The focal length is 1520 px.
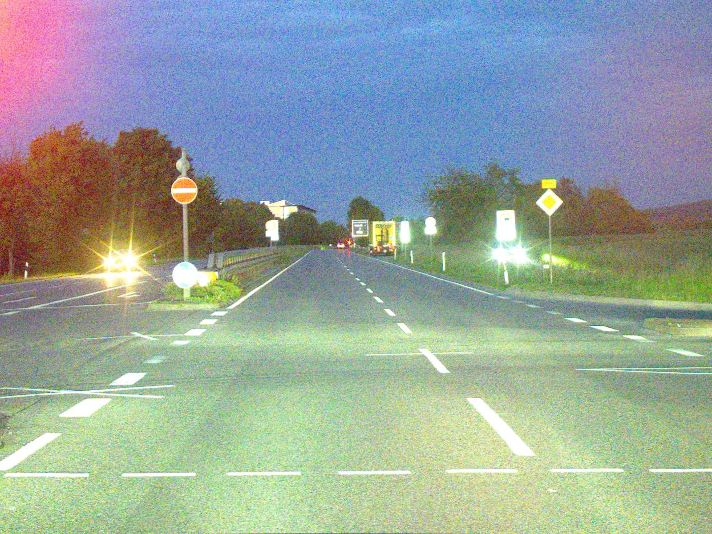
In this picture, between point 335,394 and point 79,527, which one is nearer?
point 79,527

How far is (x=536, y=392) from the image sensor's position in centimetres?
1559

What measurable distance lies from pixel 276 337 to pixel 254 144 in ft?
38.1

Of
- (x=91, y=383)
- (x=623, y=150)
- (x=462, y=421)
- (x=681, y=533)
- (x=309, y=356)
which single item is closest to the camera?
(x=681, y=533)

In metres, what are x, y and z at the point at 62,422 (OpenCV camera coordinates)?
(-2.48, 1.31, 12.87)

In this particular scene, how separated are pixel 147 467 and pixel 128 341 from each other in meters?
13.3

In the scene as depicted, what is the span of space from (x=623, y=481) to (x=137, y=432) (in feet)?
13.9

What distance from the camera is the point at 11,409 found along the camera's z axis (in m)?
13.8

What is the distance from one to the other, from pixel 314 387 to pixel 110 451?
524 centimetres

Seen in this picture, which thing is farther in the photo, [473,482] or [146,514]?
[473,482]

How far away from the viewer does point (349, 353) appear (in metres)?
20.9

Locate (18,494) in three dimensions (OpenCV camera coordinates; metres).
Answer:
(-2.05, 1.37, 9.24)

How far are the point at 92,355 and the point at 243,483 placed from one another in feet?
38.0

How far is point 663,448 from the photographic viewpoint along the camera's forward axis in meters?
11.5

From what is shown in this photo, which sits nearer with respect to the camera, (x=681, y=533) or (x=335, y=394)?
(x=681, y=533)

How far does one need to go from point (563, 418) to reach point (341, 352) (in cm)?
824

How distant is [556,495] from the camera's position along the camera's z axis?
29.9 feet

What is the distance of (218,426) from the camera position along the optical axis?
12.7m

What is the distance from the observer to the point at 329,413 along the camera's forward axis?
13.7 m

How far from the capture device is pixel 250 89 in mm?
35087

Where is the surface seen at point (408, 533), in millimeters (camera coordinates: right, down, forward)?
(274, 1397, 8045)

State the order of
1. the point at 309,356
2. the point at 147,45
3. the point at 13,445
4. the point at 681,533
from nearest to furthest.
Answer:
the point at 681,533 < the point at 13,445 < the point at 309,356 < the point at 147,45

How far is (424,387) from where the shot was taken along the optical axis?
16123 mm
